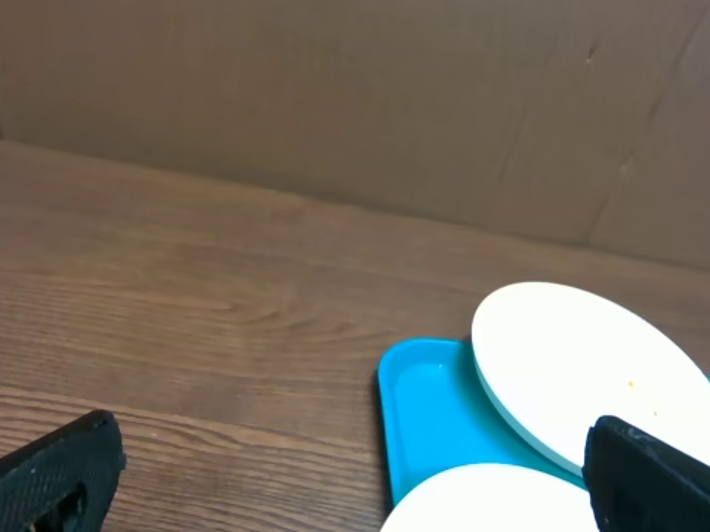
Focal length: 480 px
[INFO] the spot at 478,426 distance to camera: 12.8 in
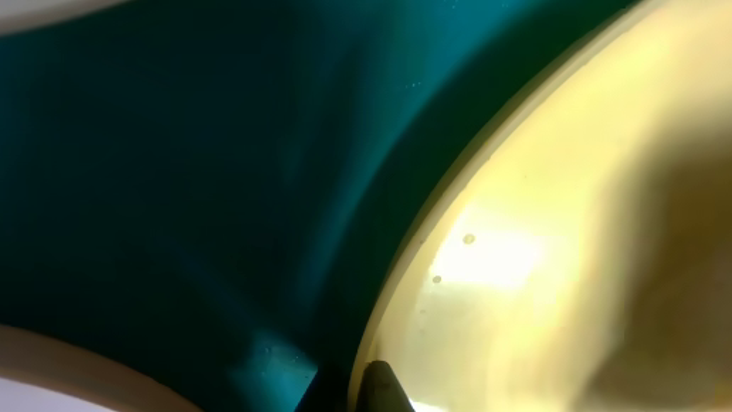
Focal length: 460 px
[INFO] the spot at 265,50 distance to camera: 2.9 in
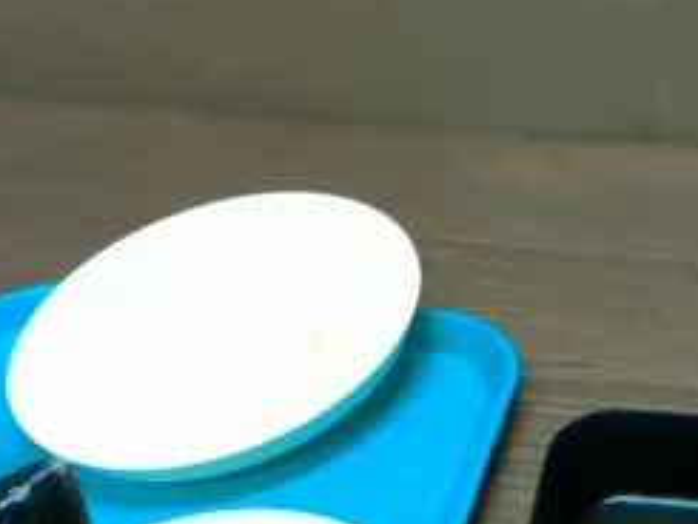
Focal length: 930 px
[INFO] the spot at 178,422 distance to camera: 16.5 in
